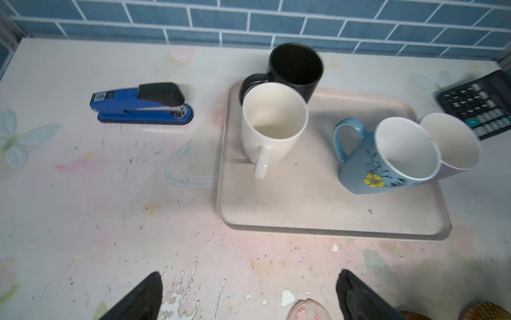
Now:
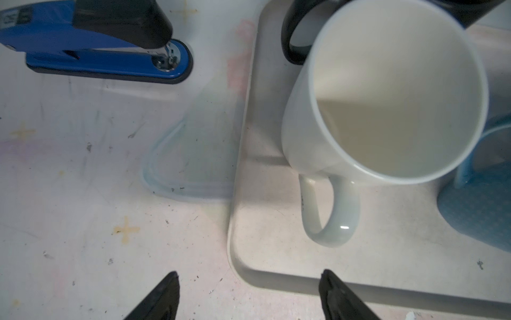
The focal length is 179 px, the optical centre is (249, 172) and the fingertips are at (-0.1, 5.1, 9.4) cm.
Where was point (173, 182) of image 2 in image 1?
[182, 177]
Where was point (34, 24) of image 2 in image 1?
[114, 98]
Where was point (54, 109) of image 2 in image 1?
[110, 141]
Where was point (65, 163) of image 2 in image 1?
[115, 170]
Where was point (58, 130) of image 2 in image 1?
[112, 152]
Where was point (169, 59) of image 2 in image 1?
[180, 112]
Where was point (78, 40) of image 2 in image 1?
[134, 104]
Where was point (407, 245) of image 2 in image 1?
[325, 203]
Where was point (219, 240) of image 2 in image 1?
[211, 209]
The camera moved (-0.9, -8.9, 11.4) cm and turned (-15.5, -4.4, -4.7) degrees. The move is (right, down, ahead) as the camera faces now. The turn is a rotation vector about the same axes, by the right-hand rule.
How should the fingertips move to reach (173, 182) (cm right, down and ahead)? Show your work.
Match in image 1: (182, 177)
Lens distortion: small
Without the rotation = (182, 177) rotated by (15.5, 4.4, 4.7) degrees = (197, 123)
Disparity in y = 123 - 182 = -59 px
Pixels from centre = 123 - 172 = -49 px
Depth = (focal length · move down - pixels from centre · move ahead) / disparity = (179 · (-8.9) - (-49) · 11.4) / (-59) = (-1593.1 - (-558.6)) / (-59) = -1034.5 / (-59) = 17.5 cm
Right of the camera ≈ -7.4 cm
Down from the camera ≈ 0.8 cm
From the fingertips = (right, down, depth) - fingertips = (-7.4, 0.8, 17.5) - (-0.1, 5.1, 9.4) = (-7.3, -4.3, 8.1) cm
If I closed now, would that point be between the fingertips? no
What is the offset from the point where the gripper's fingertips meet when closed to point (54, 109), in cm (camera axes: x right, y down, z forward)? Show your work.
Match in image 1: (110, 141)
Lens distortion: small
Without the rotation = (110, 141) rotated by (15.5, 4.4, 4.7) degrees = (124, 79)
Disparity in x = 124 - 54 = 70 px
Pixels from centre = 124 - 249 = -125 px
Depth = (focal length · move right - pixels from centre · move ahead) / disparity = (179 · (-0.9) - (-125) · 11.4) / 70 = (-161.1 - (-1425)) / 70 = 1263.9 / 70 = 18.1 cm
Right of the camera ≈ -19.6 cm
Down from the camera ≈ -6.0 cm
From the fingertips = (right, down, depth) - fingertips = (-19.6, -6.0, 18.1) - (-0.1, 5.1, 9.4) = (-19.5, -11.1, 8.7) cm
If I closed now, would that point be between the fingertips? no
